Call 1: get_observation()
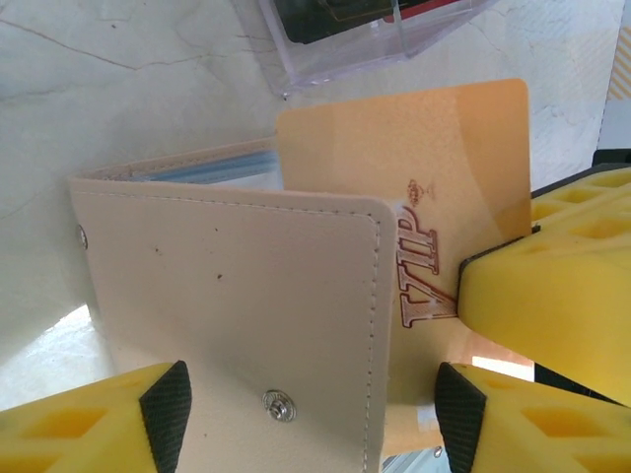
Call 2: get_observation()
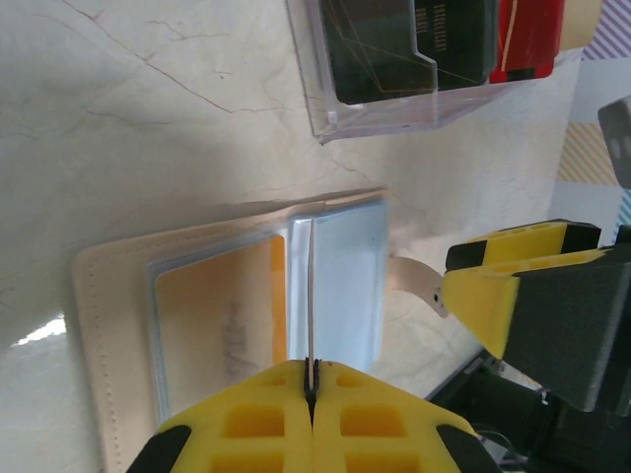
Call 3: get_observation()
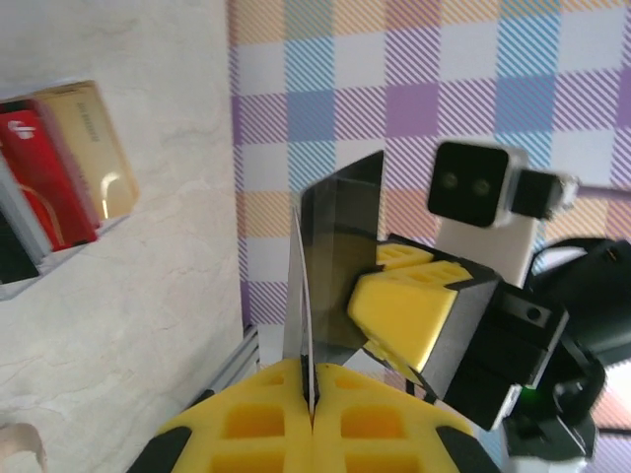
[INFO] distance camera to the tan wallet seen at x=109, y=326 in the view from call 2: 113 millimetres
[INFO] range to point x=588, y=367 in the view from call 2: 140 millimetres
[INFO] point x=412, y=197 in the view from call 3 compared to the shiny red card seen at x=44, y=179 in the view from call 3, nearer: the shiny red card seen at x=44, y=179 in the view from call 3
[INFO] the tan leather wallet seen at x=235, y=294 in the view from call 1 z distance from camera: 80 millimetres
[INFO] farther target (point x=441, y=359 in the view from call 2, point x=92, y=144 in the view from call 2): point x=441, y=359 in the view from call 2
